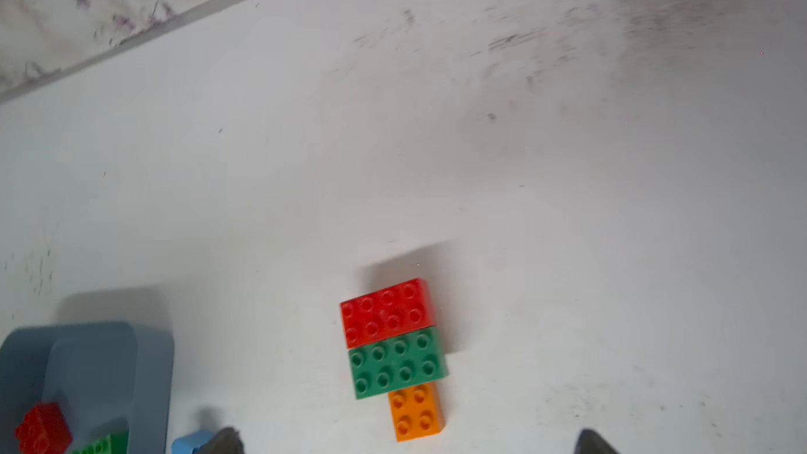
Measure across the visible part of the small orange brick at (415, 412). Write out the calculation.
Physical size ≈ 3.5 cm
Edges: (392, 417), (441, 407)
Size in pixels = √((441 - 392)² + (417 - 407)²) = 50 px
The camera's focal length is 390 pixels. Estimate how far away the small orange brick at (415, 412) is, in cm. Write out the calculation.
Distance from the camera = focal length × physical size / size in pixels = 390 × 3.5 / 50 = 27.3 cm
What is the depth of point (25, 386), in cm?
40.8
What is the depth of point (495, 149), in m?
0.32
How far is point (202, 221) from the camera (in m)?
0.39
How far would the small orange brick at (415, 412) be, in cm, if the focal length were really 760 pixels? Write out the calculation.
Distance from the camera = focal length × physical size / size in pixels = 760 × 3.5 / 50 = 53.2 cm
